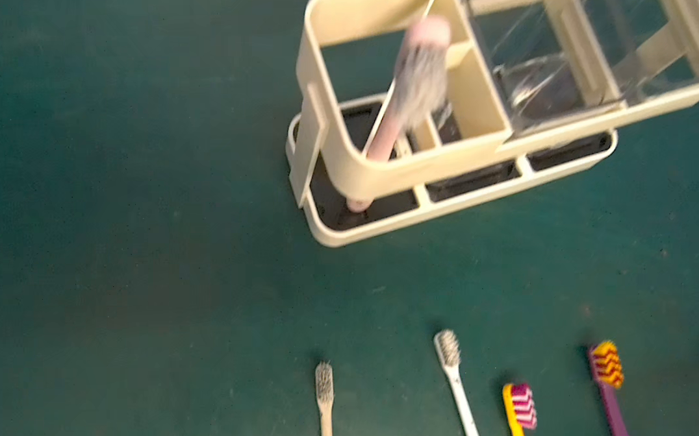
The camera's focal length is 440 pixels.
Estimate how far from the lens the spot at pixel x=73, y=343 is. About 23.1 cm
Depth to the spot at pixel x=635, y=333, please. About 30.4 cm
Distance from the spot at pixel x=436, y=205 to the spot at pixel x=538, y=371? About 12.0 cm
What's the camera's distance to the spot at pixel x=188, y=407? About 23.5 cm
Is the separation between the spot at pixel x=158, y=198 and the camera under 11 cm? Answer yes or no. No
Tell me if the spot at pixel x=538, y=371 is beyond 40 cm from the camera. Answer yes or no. No
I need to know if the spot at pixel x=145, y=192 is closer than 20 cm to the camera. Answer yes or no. No
